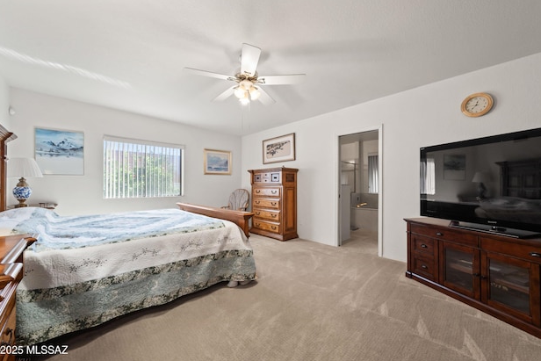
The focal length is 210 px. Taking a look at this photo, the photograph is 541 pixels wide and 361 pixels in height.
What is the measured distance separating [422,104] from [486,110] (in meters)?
0.65

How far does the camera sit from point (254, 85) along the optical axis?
2317 mm

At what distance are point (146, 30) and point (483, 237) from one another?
11.4 feet

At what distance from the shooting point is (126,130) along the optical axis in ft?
13.3

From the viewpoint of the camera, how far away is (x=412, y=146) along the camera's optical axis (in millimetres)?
2945

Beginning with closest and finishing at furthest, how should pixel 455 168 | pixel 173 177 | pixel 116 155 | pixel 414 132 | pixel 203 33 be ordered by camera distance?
pixel 203 33 → pixel 455 168 → pixel 414 132 → pixel 116 155 → pixel 173 177

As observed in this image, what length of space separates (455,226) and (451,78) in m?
1.81

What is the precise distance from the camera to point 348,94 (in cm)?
314

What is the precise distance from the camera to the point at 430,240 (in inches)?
91.1

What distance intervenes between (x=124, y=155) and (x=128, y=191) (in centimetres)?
71

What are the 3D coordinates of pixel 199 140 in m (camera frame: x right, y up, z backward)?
(-1.69, 0.97, -5.12)

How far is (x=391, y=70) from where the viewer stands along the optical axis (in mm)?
2454

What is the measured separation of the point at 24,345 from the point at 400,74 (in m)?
4.01

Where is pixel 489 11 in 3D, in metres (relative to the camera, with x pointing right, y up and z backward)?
(1.66, 1.28, -1.59)

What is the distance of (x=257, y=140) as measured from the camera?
5.47 meters

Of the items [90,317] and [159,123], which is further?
[159,123]

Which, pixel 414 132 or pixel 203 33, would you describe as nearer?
pixel 203 33

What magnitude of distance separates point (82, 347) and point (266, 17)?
2758 mm

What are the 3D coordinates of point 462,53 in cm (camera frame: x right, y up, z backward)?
(191, 127, -210)

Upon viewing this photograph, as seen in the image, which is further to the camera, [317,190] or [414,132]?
[317,190]

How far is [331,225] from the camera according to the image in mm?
3913

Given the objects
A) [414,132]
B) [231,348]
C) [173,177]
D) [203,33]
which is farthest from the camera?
[173,177]

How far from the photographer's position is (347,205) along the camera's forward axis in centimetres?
428
